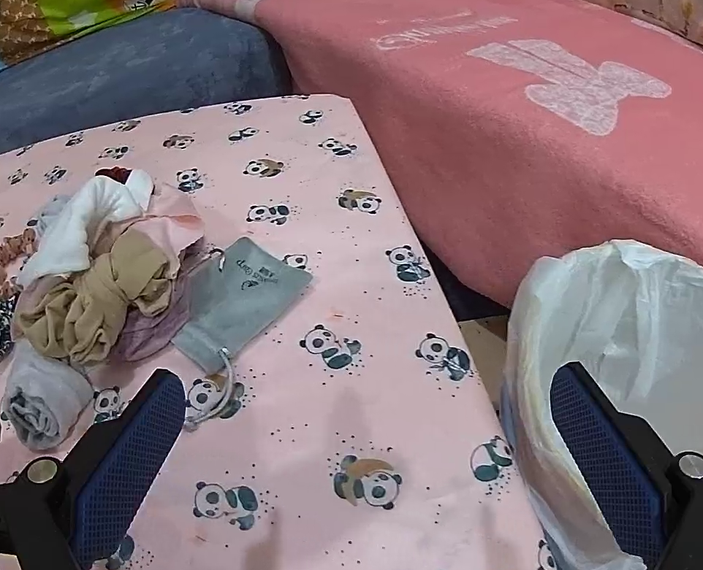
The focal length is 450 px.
The depth gap between pixel x=673, y=348 and the farther pixel x=676, y=68 is 18.3 centimetres.
Pixel x=538, y=369 sits 24.6 centimetres from the camera.
Given pixel x=530, y=328 and pixel x=162, y=393, the farther one from the lens is pixel x=530, y=328.
The camera's distance to pixel x=346, y=322 comes out to 28.7 centimetres.
The depth at pixel x=663, y=292 is 31.7 centimetres.
Measured point to point, pixel x=530, y=328 and pixel x=676, y=68 are 60.8 centimetres apart.
